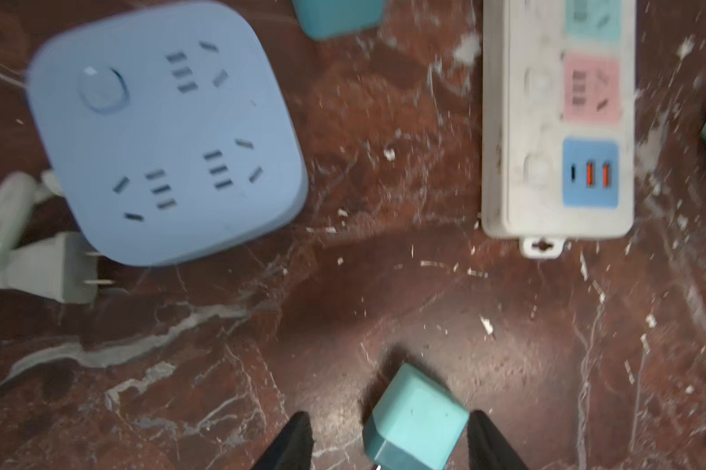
Measured from the gripper's fingertips, the farther of the socket seen at (590, 156) and the teal plug seen at (413, 429) is the socket.
Looking at the gripper, you'd find the white power strip seen at (560, 37) off to the right in this shot.
Vertical direction in the photo, the socket seen at (590, 156) to the white power strip seen at (560, 37): up.
